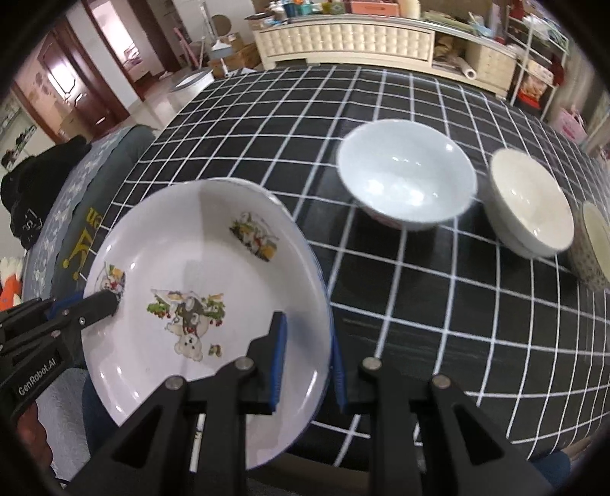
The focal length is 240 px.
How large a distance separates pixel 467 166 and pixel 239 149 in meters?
0.259

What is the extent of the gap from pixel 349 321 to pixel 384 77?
407 millimetres

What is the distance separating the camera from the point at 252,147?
0.879ft

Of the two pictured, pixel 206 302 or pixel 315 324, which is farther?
pixel 206 302

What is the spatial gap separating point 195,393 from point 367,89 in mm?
412

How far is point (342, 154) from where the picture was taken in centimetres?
16.8

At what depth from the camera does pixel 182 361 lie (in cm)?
12.5

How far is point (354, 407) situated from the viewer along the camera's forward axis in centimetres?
6.5

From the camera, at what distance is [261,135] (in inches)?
10.83

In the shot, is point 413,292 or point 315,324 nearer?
point 315,324

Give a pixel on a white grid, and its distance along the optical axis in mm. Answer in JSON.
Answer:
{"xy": [419, 313], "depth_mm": 162}

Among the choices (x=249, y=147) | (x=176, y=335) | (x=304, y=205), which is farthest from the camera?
(x=249, y=147)

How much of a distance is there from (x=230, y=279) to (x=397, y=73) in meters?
0.453

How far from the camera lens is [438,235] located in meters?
0.183

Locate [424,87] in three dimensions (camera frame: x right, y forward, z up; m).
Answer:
(0.202, 0.281, 0.292)

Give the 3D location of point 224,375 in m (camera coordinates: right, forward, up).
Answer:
(-0.028, 0.069, -0.040)

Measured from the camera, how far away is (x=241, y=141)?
0.913 ft

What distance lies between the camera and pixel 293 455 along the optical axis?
13.2cm
